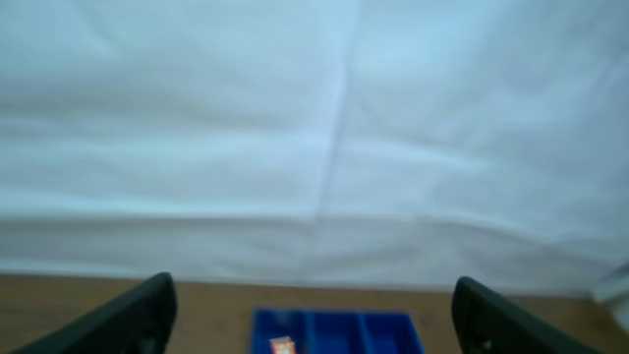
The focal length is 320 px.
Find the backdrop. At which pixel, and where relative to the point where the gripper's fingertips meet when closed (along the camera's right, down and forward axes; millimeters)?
[314,147], offset (12, -85, 427)

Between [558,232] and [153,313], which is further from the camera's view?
[558,232]

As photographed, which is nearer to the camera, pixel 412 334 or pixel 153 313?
pixel 153 313

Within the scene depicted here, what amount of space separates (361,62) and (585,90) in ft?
1.26

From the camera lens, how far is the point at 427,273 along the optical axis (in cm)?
72.8

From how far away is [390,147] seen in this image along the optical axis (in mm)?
537

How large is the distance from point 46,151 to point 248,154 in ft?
1.01

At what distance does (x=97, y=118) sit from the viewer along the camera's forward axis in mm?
466

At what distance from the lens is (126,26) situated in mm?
406

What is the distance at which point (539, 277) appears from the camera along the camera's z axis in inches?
30.82

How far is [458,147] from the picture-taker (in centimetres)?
55.1

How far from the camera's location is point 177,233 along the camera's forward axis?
0.59 m

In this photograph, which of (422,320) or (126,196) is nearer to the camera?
(126,196)

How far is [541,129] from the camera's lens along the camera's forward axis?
0.55 m

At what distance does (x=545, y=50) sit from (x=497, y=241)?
1.315 ft

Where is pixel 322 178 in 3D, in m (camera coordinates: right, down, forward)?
(0.027, 0.001, 0.556)

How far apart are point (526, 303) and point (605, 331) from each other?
0.590ft

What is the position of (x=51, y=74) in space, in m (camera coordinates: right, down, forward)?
(-0.348, -0.141, 0.429)
